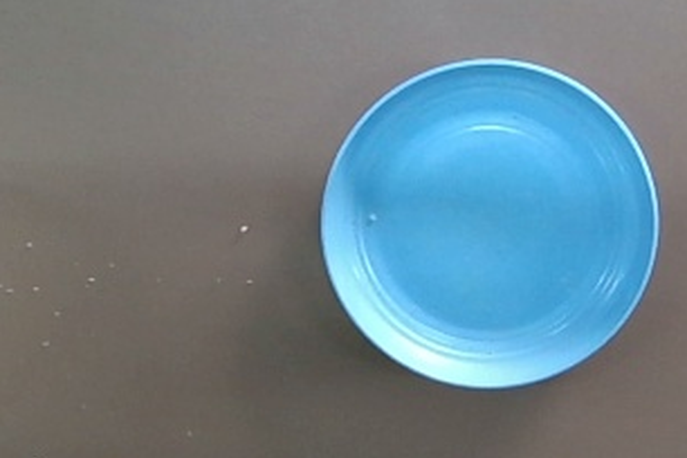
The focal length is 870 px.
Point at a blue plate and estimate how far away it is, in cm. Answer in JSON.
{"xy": [488, 205], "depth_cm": 53.1}
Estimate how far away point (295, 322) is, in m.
0.553
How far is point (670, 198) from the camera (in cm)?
53.5
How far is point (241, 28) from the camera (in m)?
0.514
